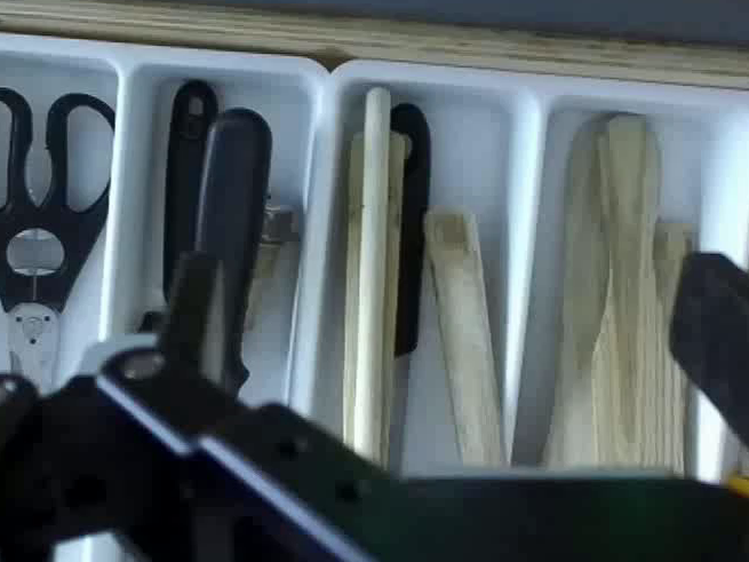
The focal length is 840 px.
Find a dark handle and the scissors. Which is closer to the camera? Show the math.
Dark handle: pixel (237, 159), depth ≈ 36.3 cm
Scissors: pixel (33, 294), depth ≈ 40.7 cm
Compare the depths: 36.3 < 40.7
Answer: dark handle
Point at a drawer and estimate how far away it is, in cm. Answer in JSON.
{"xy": [333, 8], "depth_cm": 33.4}
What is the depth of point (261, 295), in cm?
38.7
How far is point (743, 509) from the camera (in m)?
0.092
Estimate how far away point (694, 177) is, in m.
0.375
